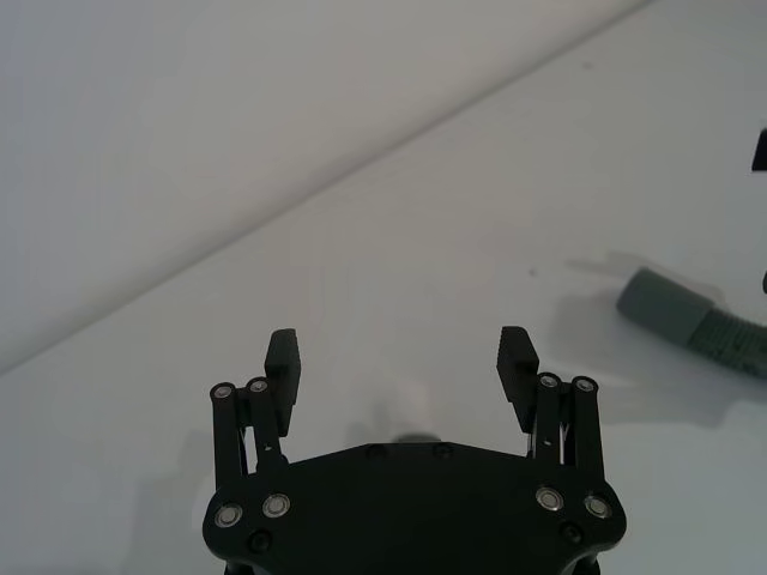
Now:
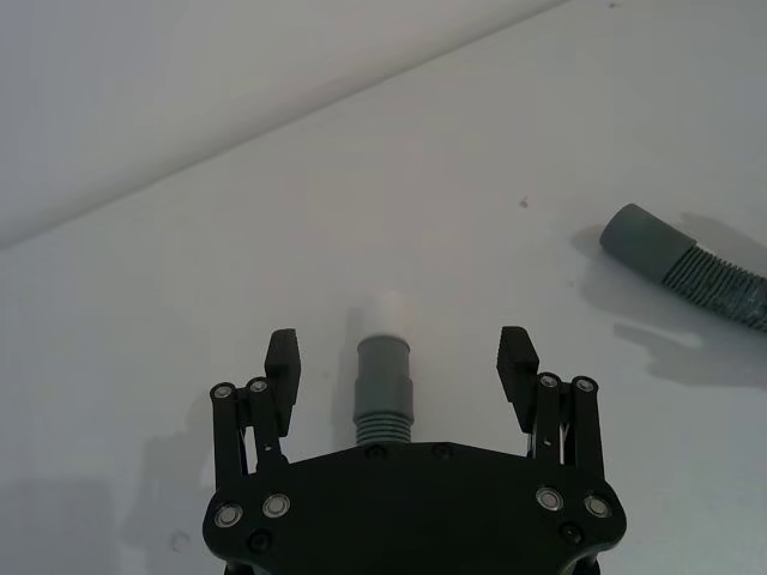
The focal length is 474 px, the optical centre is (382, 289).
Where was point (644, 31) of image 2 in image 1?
[622, 87]
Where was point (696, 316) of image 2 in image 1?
[726, 376]
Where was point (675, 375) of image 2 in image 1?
[716, 444]
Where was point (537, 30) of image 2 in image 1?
[521, 94]
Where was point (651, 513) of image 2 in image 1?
out of view
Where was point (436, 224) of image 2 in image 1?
[449, 302]
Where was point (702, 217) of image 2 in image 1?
[713, 269]
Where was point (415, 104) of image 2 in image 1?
[412, 178]
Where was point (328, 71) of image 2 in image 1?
[324, 153]
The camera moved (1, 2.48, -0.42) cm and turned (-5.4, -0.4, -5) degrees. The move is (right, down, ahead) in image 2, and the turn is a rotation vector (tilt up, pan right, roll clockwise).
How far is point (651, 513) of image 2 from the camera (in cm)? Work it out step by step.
Match in image 1: out of view, so can't triangulate
Depth by eye ≈ 19.8 cm
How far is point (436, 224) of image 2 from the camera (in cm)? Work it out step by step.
Match in image 1: (449, 302)
Lens distortion: small
Without the rotation = (449, 302) rotated by (5.4, 0.4, 5) degrees = (453, 263)
Shift in y = 263 − 224 = 39 px
Pixels from centre = 263 − 289 = -26 px
Depth = (focal length × move down − pixels from centre × move ahead) / shift = (474 × 2.48 − (-26) × (-0.42)) / 39 = (1175.52 − 10.92) / 39 = 1164.6 / 39 = 29.9 cm
